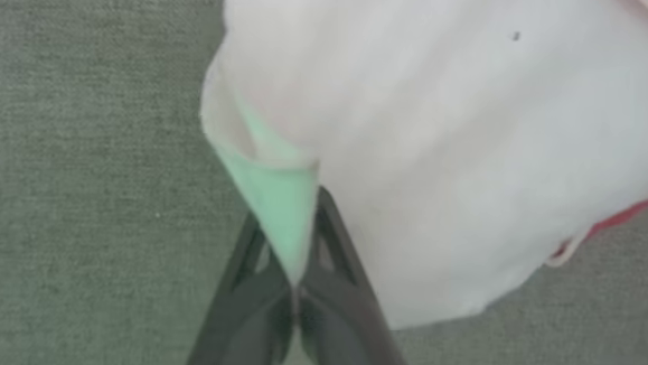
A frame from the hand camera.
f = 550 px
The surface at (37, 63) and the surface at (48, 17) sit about 1.2 cm from each other.
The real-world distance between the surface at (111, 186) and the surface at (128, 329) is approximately 3.7 cm.
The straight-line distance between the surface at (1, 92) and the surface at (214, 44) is 5.3 cm.
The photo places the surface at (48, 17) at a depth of 12.8 cm.
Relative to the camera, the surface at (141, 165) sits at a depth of 13.6 cm.
